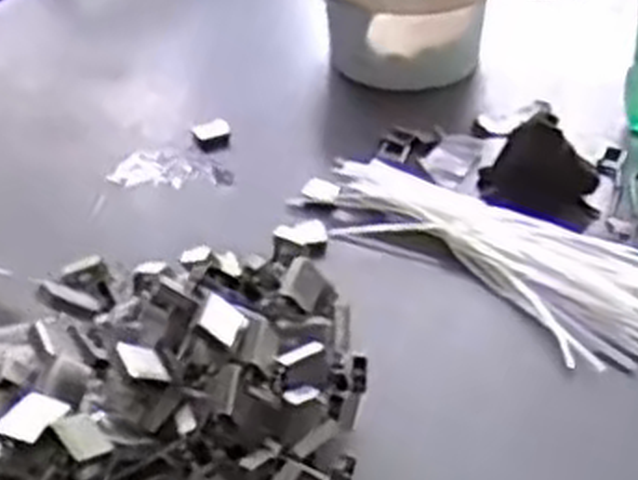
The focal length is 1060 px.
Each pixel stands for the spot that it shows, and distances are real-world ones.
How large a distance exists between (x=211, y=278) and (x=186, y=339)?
0.134ft

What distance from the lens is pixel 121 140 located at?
106.3 cm

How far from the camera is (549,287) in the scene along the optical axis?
34.65 inches

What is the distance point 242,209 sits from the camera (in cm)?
100.1

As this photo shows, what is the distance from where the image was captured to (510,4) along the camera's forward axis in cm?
122.2

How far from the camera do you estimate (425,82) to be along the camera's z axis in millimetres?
1169

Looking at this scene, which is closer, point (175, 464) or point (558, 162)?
point (175, 464)

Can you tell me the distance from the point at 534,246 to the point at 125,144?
1.372 ft

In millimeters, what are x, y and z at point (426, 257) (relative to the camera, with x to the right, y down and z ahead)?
(96, 16, 933)

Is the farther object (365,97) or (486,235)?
(365,97)

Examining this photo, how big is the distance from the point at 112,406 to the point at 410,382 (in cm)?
22.4

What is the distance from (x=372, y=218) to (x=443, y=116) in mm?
287

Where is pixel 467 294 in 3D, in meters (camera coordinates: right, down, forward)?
(0.126, 0.047, 0.893)

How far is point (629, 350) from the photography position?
83.2 cm

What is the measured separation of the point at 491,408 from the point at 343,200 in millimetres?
275

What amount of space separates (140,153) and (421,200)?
11.26 inches

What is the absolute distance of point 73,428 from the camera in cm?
57.0

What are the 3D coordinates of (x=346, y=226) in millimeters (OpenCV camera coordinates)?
(26, -13, 972)

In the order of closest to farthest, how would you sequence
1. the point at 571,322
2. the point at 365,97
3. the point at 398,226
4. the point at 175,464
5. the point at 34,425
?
the point at 34,425, the point at 175,464, the point at 571,322, the point at 398,226, the point at 365,97

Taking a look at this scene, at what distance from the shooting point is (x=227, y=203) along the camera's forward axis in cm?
100.0

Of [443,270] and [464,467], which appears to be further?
[443,270]

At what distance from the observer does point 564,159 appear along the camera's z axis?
95.7 centimetres

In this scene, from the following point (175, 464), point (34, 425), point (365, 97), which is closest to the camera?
point (34, 425)
